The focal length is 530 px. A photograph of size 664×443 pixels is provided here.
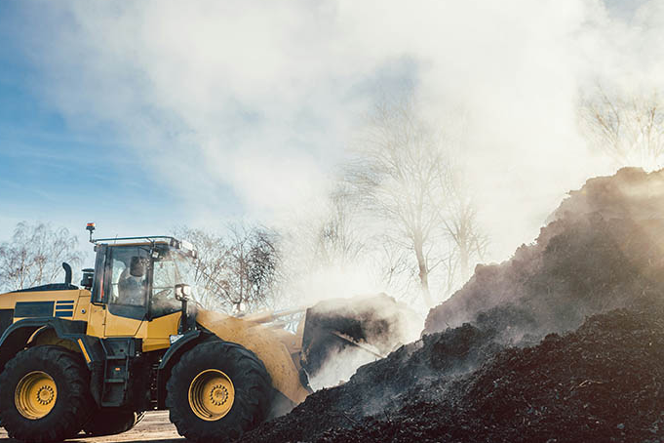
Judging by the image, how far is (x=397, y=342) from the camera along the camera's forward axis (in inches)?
355

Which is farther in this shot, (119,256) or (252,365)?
(119,256)

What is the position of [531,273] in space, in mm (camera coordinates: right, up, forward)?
(2536, -667, 6769)

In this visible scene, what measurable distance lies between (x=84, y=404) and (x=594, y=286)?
696 centimetres

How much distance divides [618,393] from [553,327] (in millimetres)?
2160

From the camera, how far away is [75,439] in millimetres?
8331

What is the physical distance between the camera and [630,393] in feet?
12.4

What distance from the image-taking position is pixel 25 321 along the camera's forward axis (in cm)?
830

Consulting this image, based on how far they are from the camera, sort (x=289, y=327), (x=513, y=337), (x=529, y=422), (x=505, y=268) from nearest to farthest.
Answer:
(x=529, y=422)
(x=513, y=337)
(x=505, y=268)
(x=289, y=327)

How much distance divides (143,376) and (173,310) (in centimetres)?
102

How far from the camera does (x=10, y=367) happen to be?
26.0 feet

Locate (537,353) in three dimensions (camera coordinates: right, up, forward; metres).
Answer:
(1.66, -1.07, 4.31)

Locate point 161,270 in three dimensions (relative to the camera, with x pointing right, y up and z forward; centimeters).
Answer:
(-260, -76, 812)

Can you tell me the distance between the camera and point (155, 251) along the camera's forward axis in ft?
26.6

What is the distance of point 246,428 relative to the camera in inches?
255

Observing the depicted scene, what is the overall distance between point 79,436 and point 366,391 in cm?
527

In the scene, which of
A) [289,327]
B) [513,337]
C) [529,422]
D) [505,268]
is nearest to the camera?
[529,422]

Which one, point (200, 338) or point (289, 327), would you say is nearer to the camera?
point (200, 338)

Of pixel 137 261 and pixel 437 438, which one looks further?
pixel 137 261

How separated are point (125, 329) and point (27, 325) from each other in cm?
168

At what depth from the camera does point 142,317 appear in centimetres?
792

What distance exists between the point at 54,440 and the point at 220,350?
3.09m

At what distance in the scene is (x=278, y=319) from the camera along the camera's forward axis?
9.15 meters
